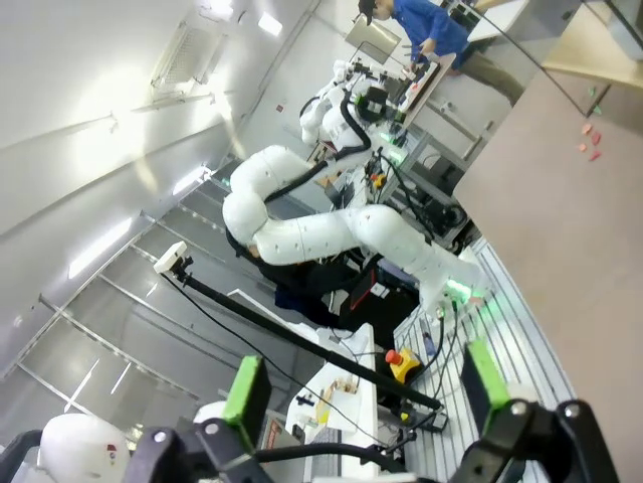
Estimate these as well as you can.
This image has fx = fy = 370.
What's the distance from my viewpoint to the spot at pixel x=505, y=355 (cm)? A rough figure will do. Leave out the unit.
64
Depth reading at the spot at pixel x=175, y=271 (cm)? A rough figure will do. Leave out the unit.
57
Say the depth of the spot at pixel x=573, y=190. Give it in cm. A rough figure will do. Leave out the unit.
57
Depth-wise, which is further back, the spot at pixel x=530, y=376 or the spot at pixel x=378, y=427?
spot at pixel x=378, y=427
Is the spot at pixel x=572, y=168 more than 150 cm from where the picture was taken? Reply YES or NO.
NO
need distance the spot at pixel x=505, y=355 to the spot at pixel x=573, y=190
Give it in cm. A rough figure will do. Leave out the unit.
35
